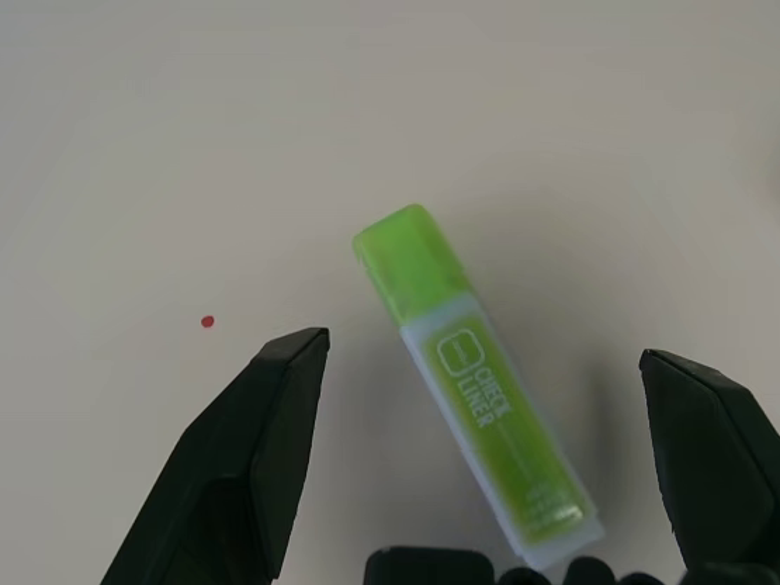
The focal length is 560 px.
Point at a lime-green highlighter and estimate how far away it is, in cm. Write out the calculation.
Pixel: (475, 384)
Edges: (440, 408), (514, 367)
Size in pixels = √((514 − 440)² + (408 − 367)²) = 85 px
Real size ≈ 2.3 cm
Depth = focal length × real size ÷ size in pixels = 560 × 2.3 ÷ 85 = 15.2 cm
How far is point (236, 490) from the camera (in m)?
0.08
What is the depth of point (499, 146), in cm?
18.0
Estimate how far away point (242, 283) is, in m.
0.18
